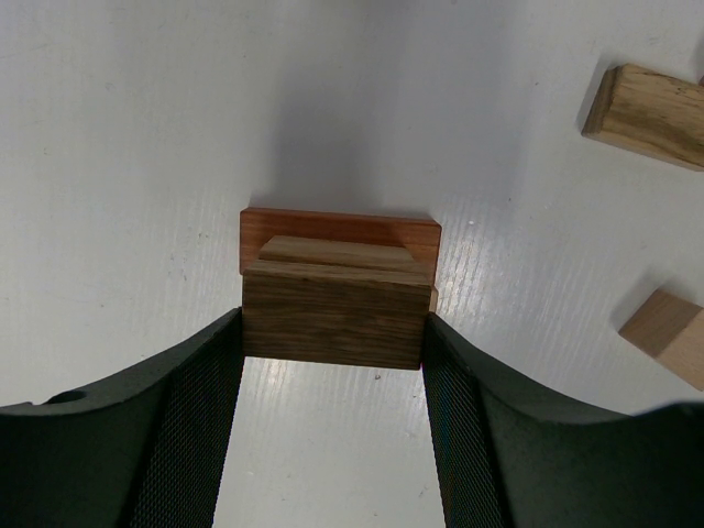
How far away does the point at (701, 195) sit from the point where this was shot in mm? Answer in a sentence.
The camera is 201 millimetres from the point at (701, 195).
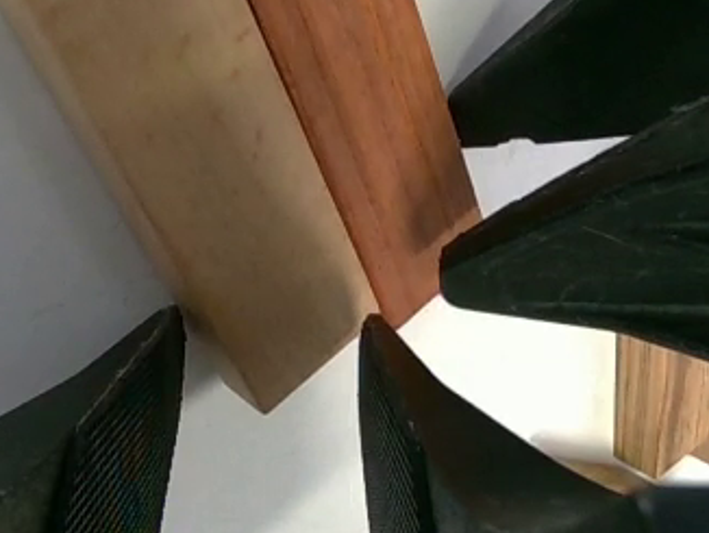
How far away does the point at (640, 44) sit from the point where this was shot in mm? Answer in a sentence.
The camera is 153 millimetres from the point at (640, 44).
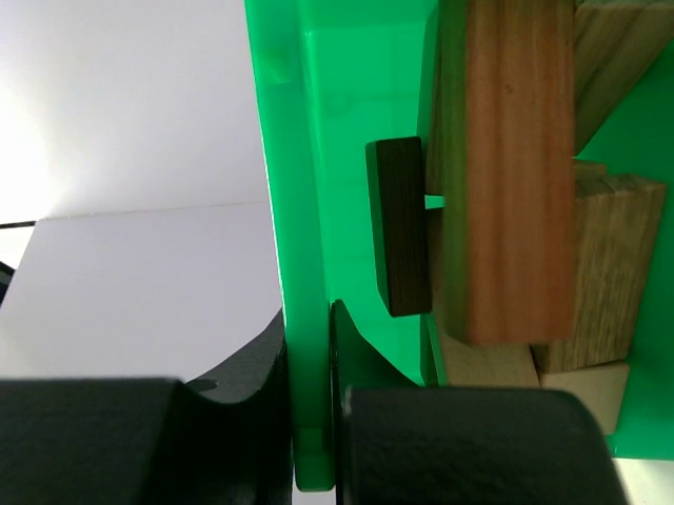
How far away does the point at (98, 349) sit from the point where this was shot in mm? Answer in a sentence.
The camera is 686 millimetres from the point at (98, 349).
